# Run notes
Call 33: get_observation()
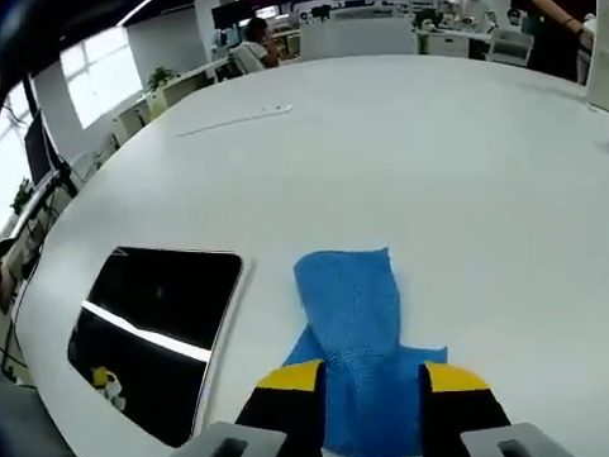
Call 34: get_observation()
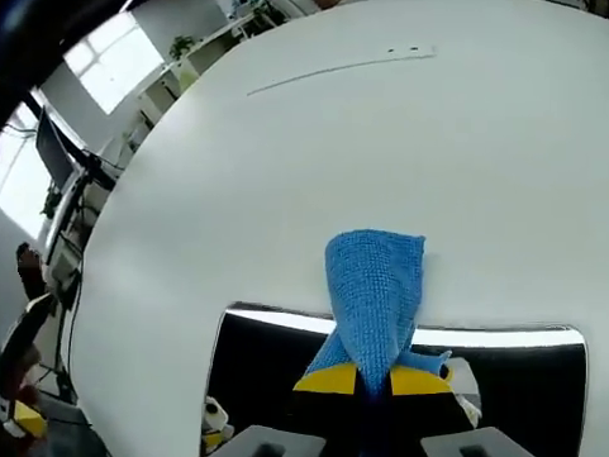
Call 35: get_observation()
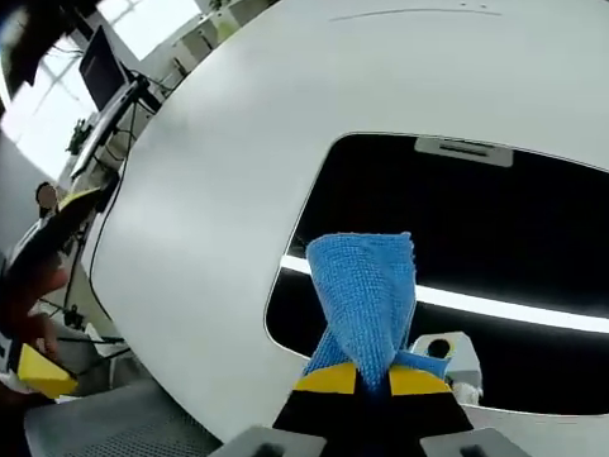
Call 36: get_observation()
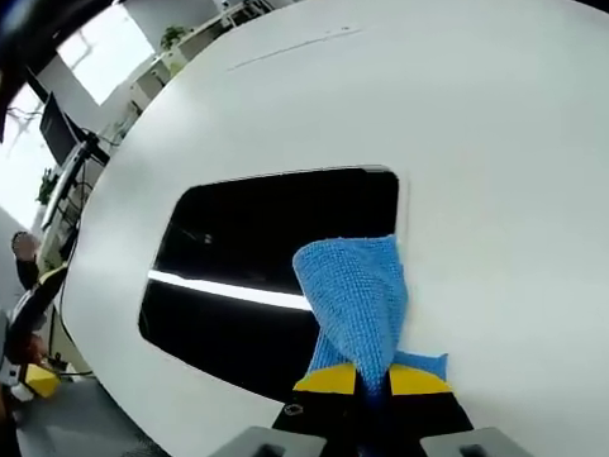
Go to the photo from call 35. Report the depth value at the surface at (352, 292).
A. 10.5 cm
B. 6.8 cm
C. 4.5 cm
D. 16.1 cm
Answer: A
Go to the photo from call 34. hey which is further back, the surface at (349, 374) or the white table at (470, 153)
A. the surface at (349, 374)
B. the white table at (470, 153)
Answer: B
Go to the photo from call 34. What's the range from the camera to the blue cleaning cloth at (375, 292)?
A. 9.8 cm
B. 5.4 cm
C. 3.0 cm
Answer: A
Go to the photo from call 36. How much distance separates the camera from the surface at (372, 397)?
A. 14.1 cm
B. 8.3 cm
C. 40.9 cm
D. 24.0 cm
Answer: B
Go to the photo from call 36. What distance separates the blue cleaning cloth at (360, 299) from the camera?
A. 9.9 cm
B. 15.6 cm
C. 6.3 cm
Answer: A
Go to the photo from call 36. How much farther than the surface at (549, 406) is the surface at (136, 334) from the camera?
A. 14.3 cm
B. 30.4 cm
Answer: A
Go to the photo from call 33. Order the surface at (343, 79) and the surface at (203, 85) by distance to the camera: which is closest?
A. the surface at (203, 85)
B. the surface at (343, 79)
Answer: B
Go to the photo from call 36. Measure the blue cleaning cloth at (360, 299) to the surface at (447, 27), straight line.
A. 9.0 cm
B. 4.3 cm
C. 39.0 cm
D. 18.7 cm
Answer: C
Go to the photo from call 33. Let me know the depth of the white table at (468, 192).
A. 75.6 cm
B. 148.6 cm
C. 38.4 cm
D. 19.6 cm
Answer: D
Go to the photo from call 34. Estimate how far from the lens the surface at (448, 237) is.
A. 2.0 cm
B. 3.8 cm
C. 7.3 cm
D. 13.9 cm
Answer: D
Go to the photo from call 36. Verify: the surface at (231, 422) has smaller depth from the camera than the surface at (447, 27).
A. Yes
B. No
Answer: A
